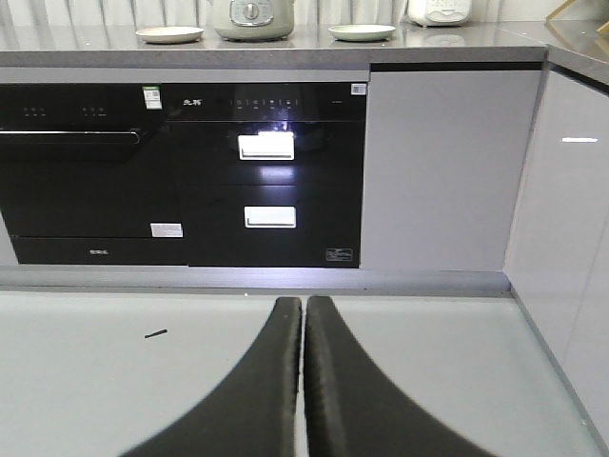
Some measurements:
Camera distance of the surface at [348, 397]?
I'd say 0.07 m.
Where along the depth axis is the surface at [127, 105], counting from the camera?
It's roughly 1.36 m from the lens.
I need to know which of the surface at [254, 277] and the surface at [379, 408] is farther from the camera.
I think the surface at [254, 277].
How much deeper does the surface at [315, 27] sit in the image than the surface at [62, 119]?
The surface at [315, 27] is farther by 0.34 m.
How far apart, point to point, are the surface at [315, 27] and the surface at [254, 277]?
They're about 0.93 m apart.
